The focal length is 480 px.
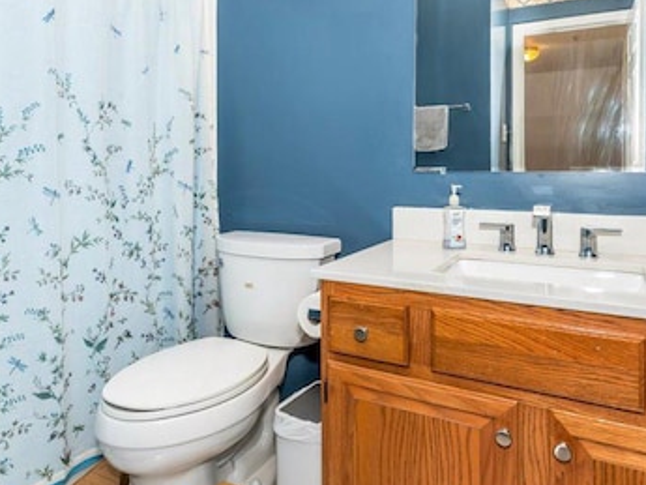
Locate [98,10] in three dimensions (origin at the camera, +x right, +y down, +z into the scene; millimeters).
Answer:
(-711, -739, 1453)

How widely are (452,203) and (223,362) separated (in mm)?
802

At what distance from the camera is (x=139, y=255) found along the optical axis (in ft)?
5.57

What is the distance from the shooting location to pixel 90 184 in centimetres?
151

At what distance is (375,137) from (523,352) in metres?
0.87

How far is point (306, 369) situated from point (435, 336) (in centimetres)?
88

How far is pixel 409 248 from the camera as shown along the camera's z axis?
1.42 m

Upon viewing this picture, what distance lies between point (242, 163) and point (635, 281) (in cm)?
135

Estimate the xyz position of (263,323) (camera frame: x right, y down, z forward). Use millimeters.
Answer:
(-199, 256, 1654)

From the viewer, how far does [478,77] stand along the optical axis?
1415 mm

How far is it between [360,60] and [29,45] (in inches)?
39.0

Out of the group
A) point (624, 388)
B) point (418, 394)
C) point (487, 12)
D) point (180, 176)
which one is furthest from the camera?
point (180, 176)

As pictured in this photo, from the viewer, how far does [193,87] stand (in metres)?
1.81

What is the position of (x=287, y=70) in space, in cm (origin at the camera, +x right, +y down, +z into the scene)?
(-13, -64, 172)

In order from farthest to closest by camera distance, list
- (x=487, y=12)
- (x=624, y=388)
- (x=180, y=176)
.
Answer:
(x=180, y=176) > (x=487, y=12) > (x=624, y=388)

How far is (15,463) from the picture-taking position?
144cm

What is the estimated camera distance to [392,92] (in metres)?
1.53

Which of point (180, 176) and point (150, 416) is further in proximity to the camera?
point (180, 176)

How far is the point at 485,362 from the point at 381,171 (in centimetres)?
77

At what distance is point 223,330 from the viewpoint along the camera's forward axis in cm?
203

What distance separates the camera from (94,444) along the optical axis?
5.47 ft

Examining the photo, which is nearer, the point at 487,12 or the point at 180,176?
the point at 487,12

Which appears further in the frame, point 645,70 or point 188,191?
point 188,191
